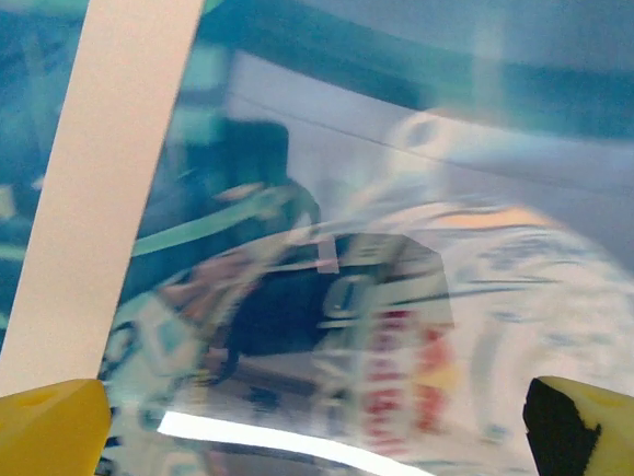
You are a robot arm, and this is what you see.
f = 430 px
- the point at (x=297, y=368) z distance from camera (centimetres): 13.1
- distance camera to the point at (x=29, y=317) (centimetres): 11.3
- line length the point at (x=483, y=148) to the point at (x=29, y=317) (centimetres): 13.7
